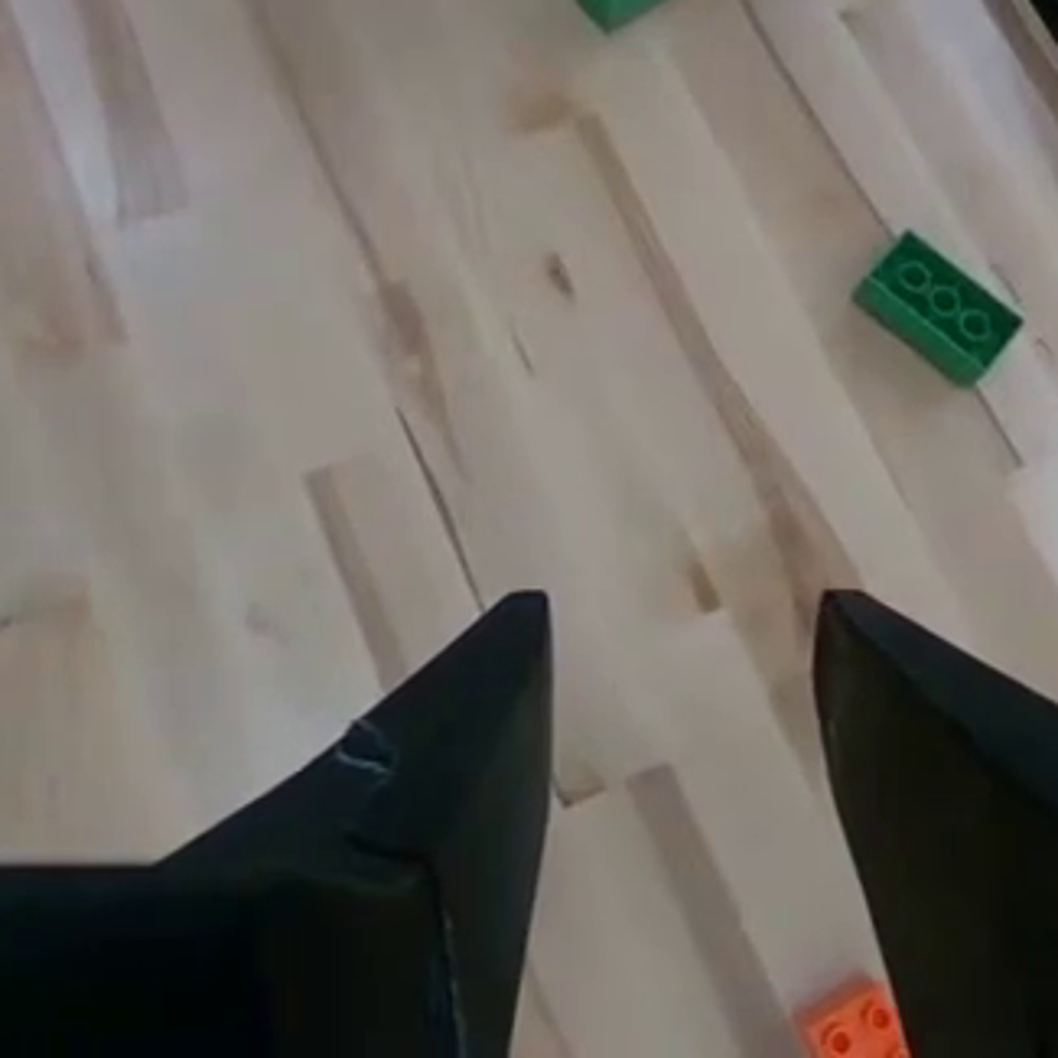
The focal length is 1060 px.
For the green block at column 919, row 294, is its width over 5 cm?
nope
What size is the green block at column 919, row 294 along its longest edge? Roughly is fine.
Approximately 6 cm.
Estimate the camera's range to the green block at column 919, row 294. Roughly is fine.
About 44 cm from the camera.
